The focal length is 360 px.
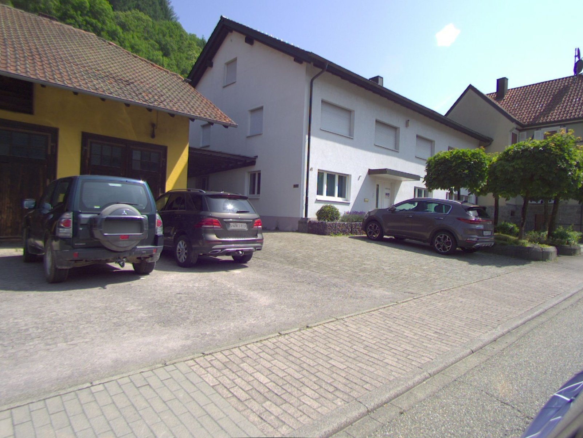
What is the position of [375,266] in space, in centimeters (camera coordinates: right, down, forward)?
(201, 109, 878)

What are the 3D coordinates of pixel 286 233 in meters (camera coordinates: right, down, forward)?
(-0.18, 0.52, 13.79)

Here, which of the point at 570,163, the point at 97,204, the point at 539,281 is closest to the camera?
the point at 97,204

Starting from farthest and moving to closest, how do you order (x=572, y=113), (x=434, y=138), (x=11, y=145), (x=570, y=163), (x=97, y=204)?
(x=572, y=113) > (x=434, y=138) > (x=570, y=163) > (x=11, y=145) > (x=97, y=204)

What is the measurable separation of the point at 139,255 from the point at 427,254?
7887 mm

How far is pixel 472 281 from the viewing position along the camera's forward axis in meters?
7.77

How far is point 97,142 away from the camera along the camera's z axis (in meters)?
11.4

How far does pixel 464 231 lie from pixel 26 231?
1140cm

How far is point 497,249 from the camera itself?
12515 millimetres

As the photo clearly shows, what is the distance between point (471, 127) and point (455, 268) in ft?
57.1

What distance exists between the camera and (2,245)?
9.80 metres

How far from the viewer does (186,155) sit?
1357 centimetres

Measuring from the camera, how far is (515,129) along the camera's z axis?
2592 cm

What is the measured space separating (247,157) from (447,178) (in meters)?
8.34

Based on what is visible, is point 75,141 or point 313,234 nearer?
point 75,141

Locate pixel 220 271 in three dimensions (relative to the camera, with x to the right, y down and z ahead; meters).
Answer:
(-1.57, 1.12, 7.97)

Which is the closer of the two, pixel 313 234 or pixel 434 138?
pixel 313 234

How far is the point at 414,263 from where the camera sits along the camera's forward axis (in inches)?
367

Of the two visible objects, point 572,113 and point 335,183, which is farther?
point 572,113

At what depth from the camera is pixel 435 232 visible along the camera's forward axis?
37.9 ft

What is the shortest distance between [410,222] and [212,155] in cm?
881

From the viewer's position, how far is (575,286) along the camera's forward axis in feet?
26.6

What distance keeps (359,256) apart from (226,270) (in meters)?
3.70
